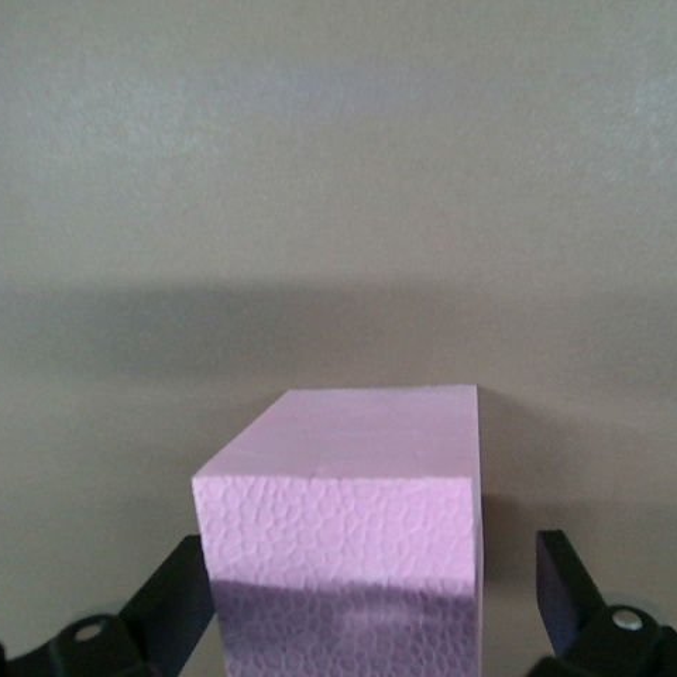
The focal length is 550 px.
From the wrist cam's point of view, where is the pink block at (340, 507) relative to the gripper's aim, horizontally and vertically?
left by 0.4 centimetres; up by 3.3 centimetres

